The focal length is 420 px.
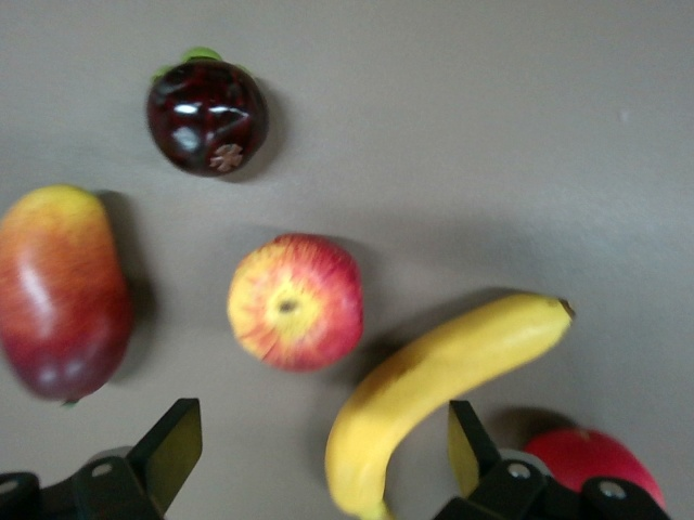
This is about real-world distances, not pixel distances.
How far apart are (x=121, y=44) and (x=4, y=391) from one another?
23.6 cm

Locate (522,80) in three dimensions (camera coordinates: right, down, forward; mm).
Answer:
(100, -108, 244)

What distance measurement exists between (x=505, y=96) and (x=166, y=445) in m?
0.244

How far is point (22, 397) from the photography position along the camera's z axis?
27.8 centimetres

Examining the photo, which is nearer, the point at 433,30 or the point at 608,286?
the point at 433,30

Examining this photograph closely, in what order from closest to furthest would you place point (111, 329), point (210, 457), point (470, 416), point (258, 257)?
point (470, 416) < point (258, 257) < point (111, 329) < point (210, 457)

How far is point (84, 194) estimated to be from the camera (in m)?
0.228

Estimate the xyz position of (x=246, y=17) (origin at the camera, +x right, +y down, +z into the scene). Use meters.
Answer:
(-0.060, -0.143, 0.241)

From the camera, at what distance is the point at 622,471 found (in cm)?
21.8

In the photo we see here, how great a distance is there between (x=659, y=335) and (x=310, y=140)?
0.251 metres

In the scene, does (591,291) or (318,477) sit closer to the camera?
(591,291)

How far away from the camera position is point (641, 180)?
0.251 meters

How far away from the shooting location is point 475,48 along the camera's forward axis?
0.793ft

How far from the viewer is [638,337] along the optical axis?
0.265 metres

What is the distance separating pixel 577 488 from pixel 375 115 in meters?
0.232

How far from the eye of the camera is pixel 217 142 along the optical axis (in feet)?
0.676

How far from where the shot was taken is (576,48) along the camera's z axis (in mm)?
241
